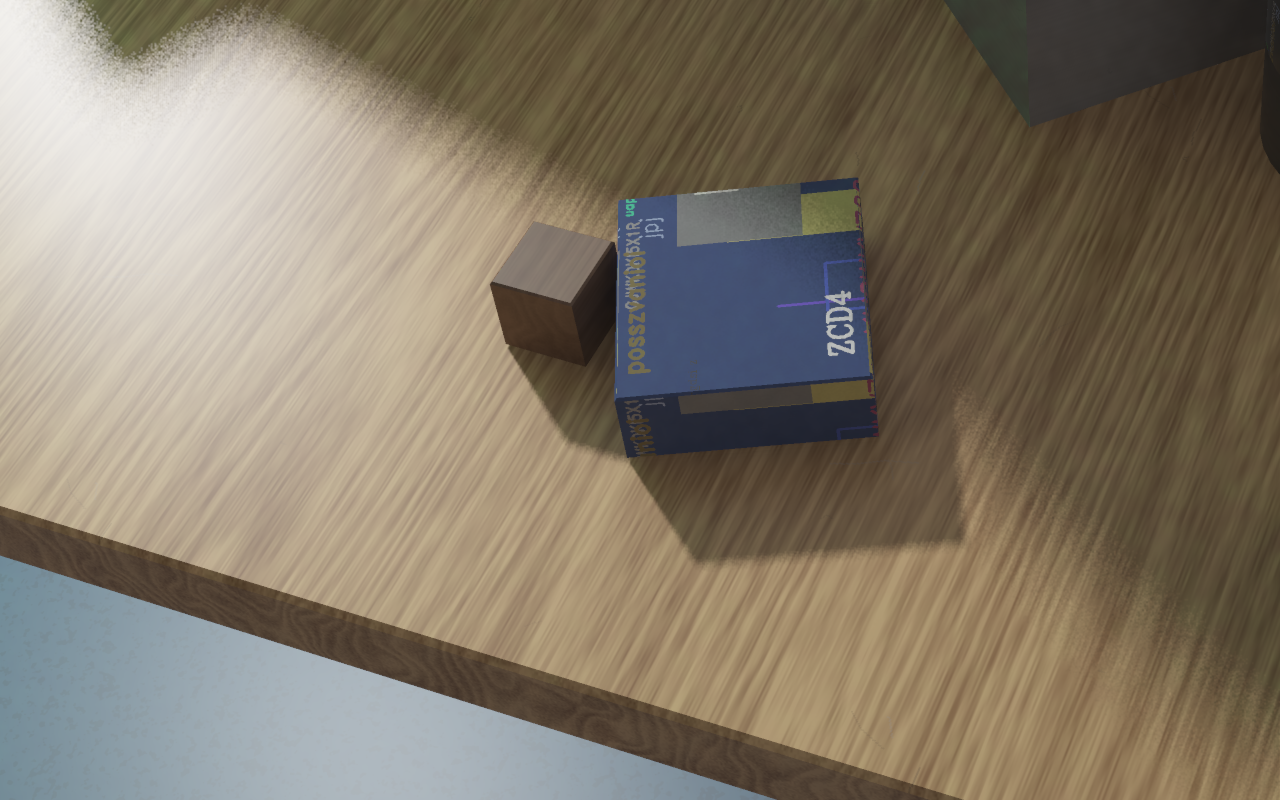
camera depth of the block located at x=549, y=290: 76.9cm
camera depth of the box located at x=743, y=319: 75.2cm
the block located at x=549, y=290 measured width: 4.1cm
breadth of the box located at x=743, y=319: 7.8cm
